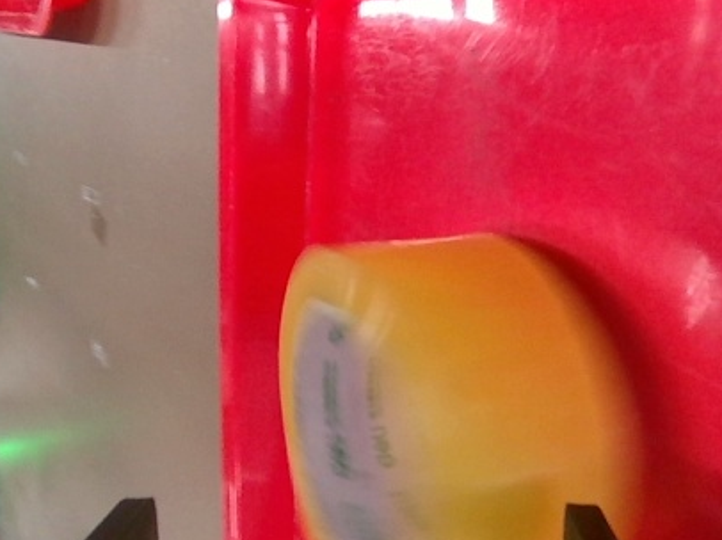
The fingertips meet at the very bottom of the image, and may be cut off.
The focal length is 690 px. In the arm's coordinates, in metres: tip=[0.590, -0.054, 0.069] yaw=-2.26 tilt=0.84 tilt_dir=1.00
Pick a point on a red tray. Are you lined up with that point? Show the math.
Red tray: at (674, 63)
Going straight down, the gripper lands at: (369, 518)
Offset right in the image ≈ 0.036 m
Offset up in the image ≈ 0.106 m
Image right, in the arm's axes = (cos(yaw), sin(yaw)) = (cos(-2.26), sin(-2.26)) = (-0.636, -0.772)
Image up, in the arm's axes = (-sin(yaw), cos(yaw)) = (0.772, -0.636)
Move = offset right × image right + offset up × image up = 0.036 × (-0.636, -0.772) + 0.106 × (0.772, -0.636) = (0.059, -0.095) m
Goal = tip + move = (0.590, -0.054) + (0.059, -0.095) = (0.649, -0.149) m
Distance to move = √(0.059² + (-0.095)²) = 0.112 m
Lined up (within 0.02 m)? 0.112 ≥ 0.02, so no
